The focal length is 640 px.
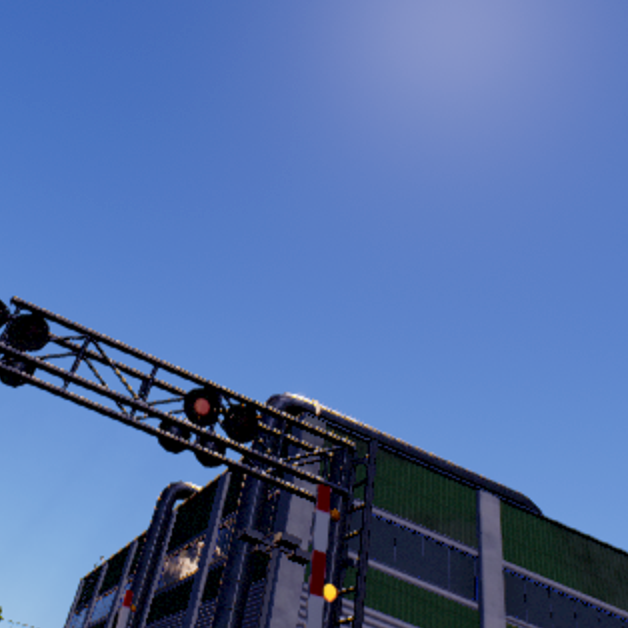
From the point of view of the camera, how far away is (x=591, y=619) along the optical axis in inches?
1138

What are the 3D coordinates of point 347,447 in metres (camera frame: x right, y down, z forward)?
(0.54, 2.53, 13.61)

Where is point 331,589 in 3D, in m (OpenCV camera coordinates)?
(0.15, 4.18, 11.18)

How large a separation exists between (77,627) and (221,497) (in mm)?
28832

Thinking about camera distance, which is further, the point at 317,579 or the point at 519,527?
the point at 519,527

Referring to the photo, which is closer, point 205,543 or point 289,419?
point 289,419

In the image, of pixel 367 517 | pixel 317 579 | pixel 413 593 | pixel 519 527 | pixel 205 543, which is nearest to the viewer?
pixel 317 579

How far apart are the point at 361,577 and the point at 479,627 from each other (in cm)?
1563

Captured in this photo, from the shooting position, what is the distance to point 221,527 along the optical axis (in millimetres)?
30698

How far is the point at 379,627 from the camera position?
24175mm

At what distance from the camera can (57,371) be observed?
37.0 ft

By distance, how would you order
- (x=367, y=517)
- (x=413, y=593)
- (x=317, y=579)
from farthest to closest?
(x=413, y=593) → (x=367, y=517) → (x=317, y=579)

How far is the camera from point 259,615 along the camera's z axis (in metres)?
21.4

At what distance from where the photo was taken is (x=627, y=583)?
100 ft

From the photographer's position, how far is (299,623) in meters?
22.9

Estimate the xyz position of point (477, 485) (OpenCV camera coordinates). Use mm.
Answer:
(6582, 6895, 29955)

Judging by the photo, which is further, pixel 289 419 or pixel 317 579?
pixel 289 419

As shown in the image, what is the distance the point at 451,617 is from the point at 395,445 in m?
6.08

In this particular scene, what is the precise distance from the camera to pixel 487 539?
91.0 ft

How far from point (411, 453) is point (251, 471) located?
1676cm

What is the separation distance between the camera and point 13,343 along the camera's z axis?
10.7 meters

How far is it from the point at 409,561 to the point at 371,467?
13718 mm

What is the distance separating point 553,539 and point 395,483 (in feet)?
24.4
